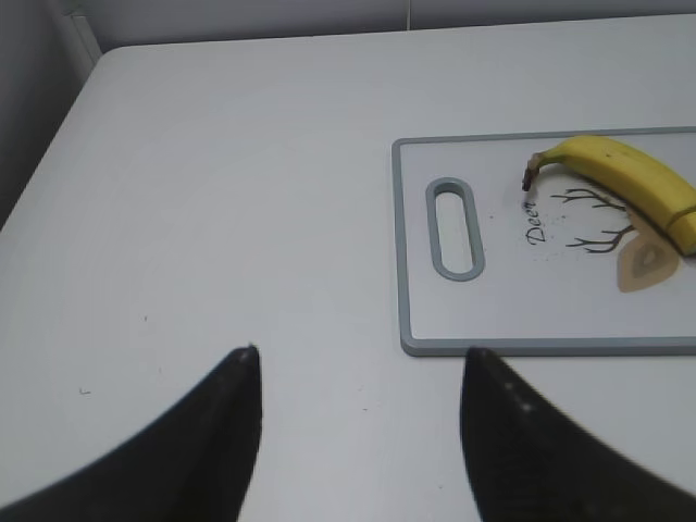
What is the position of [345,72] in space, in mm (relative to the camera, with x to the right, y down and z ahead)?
(-6, -195, 602)

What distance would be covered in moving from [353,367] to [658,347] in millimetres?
204

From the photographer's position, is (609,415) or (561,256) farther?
(561,256)

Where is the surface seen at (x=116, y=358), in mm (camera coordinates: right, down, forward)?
(-169, 82, 387)

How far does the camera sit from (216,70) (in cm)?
62.5

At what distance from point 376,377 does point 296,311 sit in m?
0.081

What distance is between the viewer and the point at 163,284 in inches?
16.80

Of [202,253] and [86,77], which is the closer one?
[202,253]

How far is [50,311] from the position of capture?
418 mm

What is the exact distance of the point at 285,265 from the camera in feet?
1.411

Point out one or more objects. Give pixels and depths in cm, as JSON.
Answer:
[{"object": "board", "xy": [405, 273], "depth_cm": 41.1}]

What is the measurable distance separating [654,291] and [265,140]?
36.5cm

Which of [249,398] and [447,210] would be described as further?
[447,210]

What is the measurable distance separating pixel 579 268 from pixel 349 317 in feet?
0.578

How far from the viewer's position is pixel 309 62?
0.621m

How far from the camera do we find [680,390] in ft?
1.131

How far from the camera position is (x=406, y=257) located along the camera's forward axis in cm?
42.2

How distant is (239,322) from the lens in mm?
398
